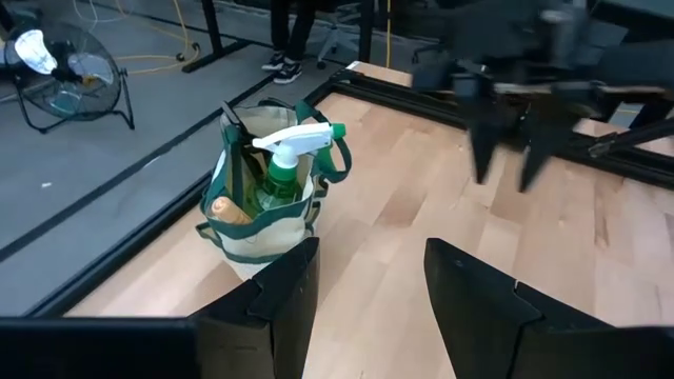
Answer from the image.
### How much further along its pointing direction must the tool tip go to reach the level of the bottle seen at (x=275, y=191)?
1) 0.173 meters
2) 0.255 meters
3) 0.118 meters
2

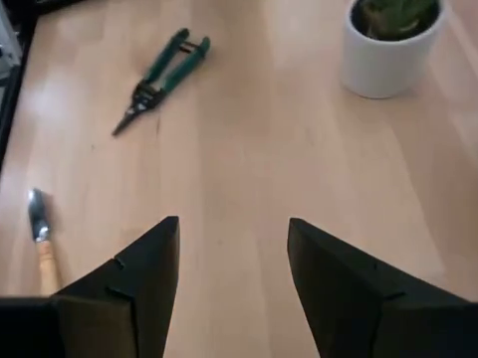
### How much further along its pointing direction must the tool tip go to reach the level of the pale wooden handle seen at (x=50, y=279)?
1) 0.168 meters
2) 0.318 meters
1

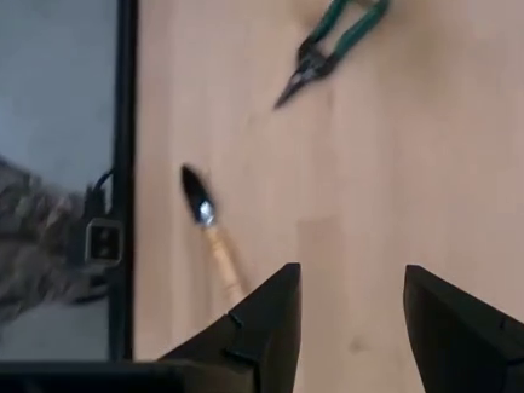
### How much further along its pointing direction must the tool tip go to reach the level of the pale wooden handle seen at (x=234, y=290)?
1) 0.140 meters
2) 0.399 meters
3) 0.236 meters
3

